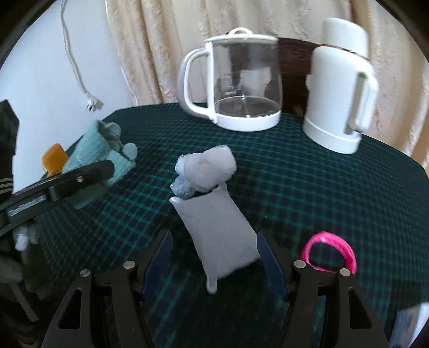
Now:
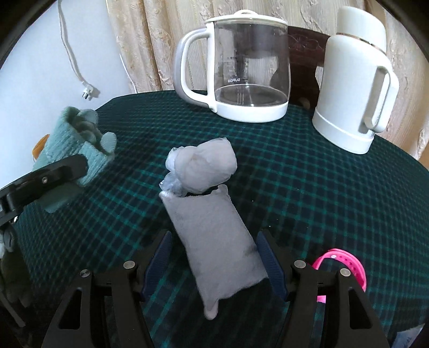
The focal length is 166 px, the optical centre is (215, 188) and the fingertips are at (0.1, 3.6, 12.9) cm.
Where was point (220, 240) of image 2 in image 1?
[223, 232]
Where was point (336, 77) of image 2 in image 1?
[321, 85]
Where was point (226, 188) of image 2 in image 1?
[226, 187]
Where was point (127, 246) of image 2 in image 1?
[143, 240]
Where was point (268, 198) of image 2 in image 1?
[264, 194]
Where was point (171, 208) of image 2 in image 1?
[179, 207]
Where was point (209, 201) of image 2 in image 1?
[212, 200]
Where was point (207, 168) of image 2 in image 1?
[212, 169]
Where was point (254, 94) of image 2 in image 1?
[249, 105]
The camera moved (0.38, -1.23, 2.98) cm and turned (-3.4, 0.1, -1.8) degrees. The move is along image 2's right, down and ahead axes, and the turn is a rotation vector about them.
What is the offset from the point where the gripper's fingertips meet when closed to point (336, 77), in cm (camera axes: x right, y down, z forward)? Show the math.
Match in image 1: (321, 85)
Lens distortion: too large to triangulate
Estimated depth ≈ 14.7 cm
Right of the camera ≈ 17.1 cm
Down from the camera ≈ -15.9 cm
Offset = (right, down, depth) − fingertips = (17.1, -15.9, 14.7) − (0.1, 3.6, 12.9) = (17.0, -19.5, 1.8) cm
Would the fingertips close on that exact spot? no
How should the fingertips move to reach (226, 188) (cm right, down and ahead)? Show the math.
Match in image 1: (226, 187)
Lens distortion: small
Without the rotation = (226, 187) rotated by (3.4, -0.1, 1.8) degrees = (226, 177)
Disparity in y = 177 − 188 = -11 px
Pixels from centre = 177 − 188 = -11 px
Depth = (focal length × move down − pixels from centre × move ahead) / disparity = (166 × (-1.23) − (-11) × 2.98) / (-11) = (-204.18 − (-32.78)) / (-11) = -171.4 / (-11) = 15.6 cm
Right of the camera = (x − centre x) × depth / focal length = (226 − 215) × 15.6 / 166 = 1.0 cm
Down from the camera = (y − centre y) × depth / focal length = (188 − 188) × 15.6 / 166 = 0.0 cm
Offset = (right, down, depth) − fingertips = (1.0, 0.0, 15.6) − (0.1, 3.6, 12.9) = (0.9, -3.6, 2.7) cm
Would the fingertips close on that exact spot? no
